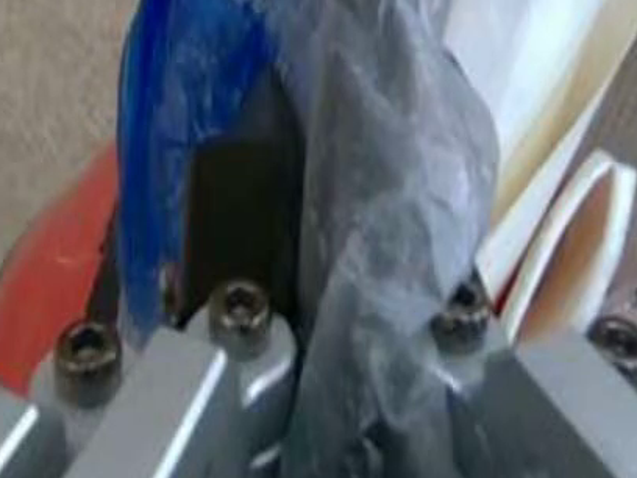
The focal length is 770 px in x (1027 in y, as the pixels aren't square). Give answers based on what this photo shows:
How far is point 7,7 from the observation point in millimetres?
495

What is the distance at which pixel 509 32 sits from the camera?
15.6 cm

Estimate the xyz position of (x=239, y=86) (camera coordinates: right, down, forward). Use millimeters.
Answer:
(-14, -20, 134)

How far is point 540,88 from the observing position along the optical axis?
16.9 cm

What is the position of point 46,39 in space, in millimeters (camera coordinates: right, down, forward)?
(-189, -103, 506)

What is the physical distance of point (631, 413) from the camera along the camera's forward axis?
8.0 centimetres

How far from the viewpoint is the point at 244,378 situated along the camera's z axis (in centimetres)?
9.5

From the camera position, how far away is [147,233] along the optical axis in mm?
145

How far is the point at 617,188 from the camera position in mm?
205

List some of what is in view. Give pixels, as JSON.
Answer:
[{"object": "trash bin", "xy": [402, 14]}]

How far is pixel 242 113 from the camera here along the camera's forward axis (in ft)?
0.42
